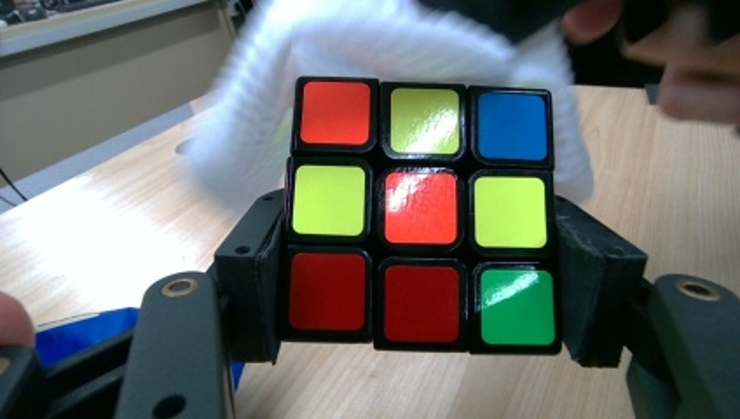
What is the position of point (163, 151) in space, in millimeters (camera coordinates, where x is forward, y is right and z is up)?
(441, -241, 69)

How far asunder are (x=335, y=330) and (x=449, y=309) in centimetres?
2.4

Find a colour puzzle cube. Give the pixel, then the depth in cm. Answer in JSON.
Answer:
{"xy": [423, 224], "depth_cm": 8.0}

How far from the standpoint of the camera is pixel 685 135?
30.9 centimetres

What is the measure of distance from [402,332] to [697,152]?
0.330 m

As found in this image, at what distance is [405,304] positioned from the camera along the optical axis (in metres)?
0.078

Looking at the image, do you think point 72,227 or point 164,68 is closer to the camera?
point 72,227

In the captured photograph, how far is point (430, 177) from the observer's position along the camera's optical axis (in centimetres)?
8.2

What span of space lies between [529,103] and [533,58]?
2.7 centimetres

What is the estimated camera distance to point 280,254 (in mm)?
81

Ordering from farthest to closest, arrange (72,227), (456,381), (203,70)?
(203,70)
(72,227)
(456,381)

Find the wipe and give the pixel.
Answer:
(260, 112)

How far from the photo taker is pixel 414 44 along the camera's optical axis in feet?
0.312

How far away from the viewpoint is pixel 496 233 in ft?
0.261

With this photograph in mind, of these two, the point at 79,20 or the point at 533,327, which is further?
the point at 79,20

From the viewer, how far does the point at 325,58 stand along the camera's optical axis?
10.4 cm

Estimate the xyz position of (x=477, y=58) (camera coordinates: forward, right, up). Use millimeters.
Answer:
(92, 26, 37)

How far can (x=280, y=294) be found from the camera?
0.080 meters

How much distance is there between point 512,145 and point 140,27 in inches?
67.99
